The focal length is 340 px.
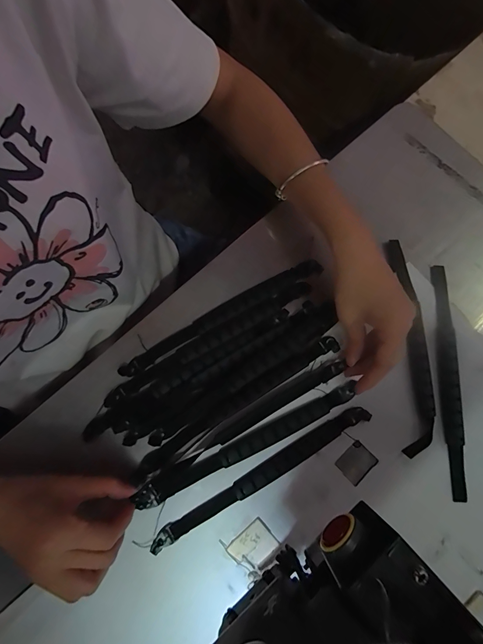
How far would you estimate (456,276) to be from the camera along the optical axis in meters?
0.36

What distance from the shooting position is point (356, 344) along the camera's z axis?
317 mm

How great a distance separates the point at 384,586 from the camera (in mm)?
152

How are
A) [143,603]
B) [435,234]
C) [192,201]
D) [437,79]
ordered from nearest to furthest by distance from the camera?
1. [143,603]
2. [435,234]
3. [437,79]
4. [192,201]

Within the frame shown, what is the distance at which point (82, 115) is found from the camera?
0.27 metres

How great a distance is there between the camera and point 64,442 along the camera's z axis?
0.34m

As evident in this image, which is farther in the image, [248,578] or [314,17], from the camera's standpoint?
[314,17]

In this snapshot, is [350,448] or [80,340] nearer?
[350,448]

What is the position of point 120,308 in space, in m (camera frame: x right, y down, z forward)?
(-0.144, -0.016, 0.400)

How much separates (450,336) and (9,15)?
42.2 cm

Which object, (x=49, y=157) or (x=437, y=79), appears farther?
(x=437, y=79)

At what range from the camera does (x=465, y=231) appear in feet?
1.23

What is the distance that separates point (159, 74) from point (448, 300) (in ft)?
1.14

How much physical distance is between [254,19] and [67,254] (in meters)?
0.49

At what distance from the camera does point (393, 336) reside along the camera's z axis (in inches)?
11.29

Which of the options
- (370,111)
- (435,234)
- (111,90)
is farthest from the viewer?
(370,111)

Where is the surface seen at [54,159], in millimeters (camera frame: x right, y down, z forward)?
(-131, -115, 239)

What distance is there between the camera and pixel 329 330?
34.9cm

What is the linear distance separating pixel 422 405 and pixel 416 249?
166mm

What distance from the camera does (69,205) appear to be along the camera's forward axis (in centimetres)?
25.7

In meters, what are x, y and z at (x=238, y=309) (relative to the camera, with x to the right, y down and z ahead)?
(-0.003, -0.013, 0.352)

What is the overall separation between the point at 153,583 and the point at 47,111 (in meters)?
0.39

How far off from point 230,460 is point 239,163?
809 millimetres
